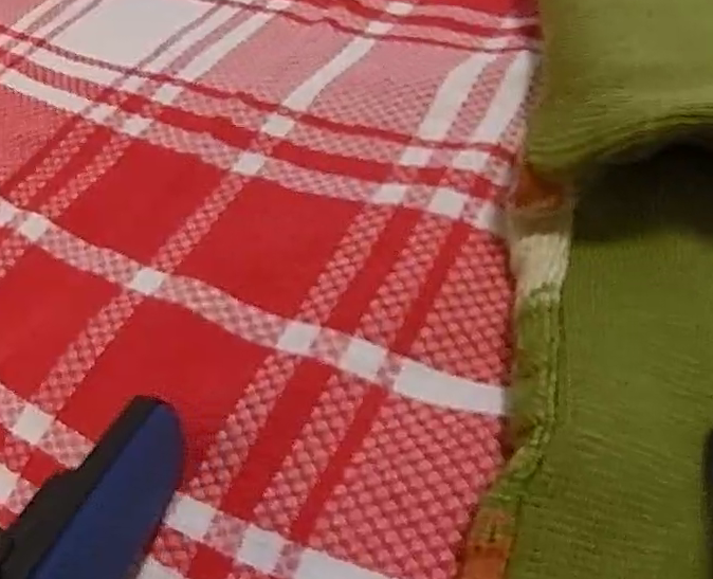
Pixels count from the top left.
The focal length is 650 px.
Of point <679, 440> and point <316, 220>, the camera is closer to point <679, 440>.
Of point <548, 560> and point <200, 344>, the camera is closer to point <548, 560>.
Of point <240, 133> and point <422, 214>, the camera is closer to point <422, 214>.
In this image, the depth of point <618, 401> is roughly eleven centimetres.
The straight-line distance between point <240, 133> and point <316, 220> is four centimetres.
